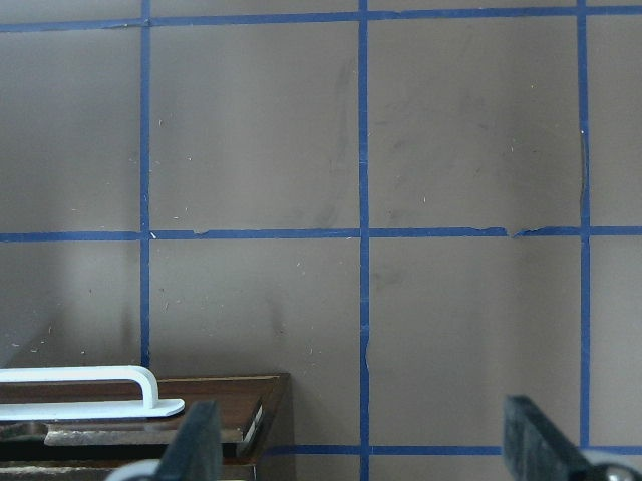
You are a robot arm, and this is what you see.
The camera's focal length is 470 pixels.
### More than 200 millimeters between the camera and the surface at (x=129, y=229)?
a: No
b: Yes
b

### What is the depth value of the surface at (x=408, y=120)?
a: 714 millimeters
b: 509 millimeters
b

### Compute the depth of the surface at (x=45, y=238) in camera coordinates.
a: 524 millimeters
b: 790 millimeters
a

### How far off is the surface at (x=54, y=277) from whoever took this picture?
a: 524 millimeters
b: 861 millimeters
a

